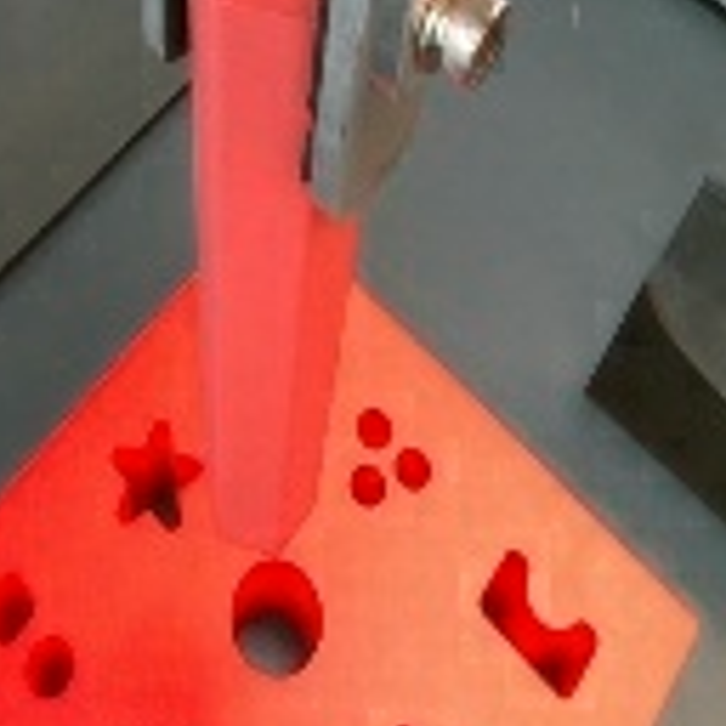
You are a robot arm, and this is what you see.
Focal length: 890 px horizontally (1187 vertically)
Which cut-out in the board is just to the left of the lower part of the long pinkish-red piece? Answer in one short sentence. The star-shaped hole is just to its left.
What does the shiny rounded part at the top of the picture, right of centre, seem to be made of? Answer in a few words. Shiny metal
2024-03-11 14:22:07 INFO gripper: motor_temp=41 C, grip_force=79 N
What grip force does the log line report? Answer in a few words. 79 N
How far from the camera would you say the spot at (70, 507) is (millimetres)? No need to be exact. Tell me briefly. Around 354 mm.
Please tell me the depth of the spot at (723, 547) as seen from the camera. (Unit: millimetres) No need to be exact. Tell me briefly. Approximately 446 mm.
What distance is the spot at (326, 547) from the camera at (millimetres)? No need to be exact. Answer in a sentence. The spot at (326, 547) sits about 364 mm away.
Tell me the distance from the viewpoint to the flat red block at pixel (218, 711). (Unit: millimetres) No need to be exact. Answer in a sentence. I'd estimate 334 mm.
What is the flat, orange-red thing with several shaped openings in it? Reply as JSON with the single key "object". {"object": "board with cut-out holes"}
